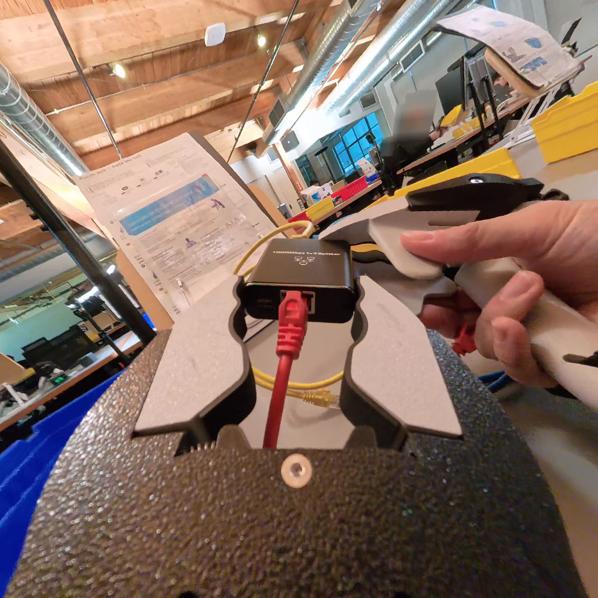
### Give the range difference of pixel (295, 84) relative to the loose red plug @ (464, 339). Reply in plain English.
Pixel (295, 84) is farther from the camera than the loose red plug @ (464, 339) by 428.5 cm.

### What's the range from the camera to the black switch @ (304, 262)? Reply in plain English.
From the lens, the black switch @ (304, 262) is about 13.3 cm away.

### What's the depth to pixel (36, 206)? Reply in plain English.
Pixel (36, 206) lies at roughly 68.3 cm from the camera.

### what depth is the instruction board @ (181, 226) at
Reply in plain English.
The instruction board @ (181, 226) appears at a camera distance of 52.8 cm.

